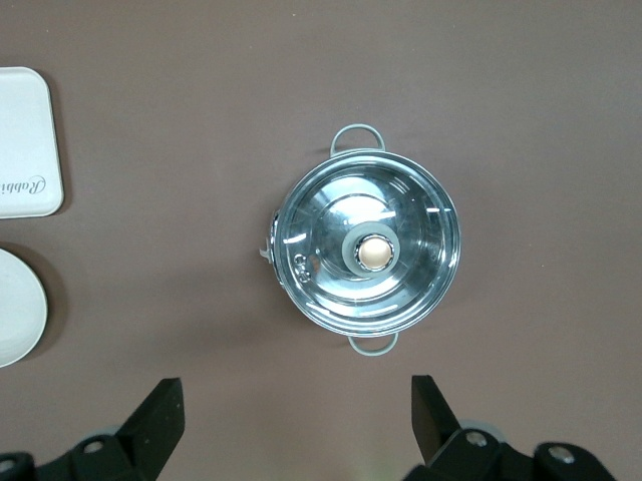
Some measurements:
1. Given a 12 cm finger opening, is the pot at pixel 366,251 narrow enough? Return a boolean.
False
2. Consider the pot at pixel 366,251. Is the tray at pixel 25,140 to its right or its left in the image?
Left.
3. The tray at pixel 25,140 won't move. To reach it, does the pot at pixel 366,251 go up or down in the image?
Up.
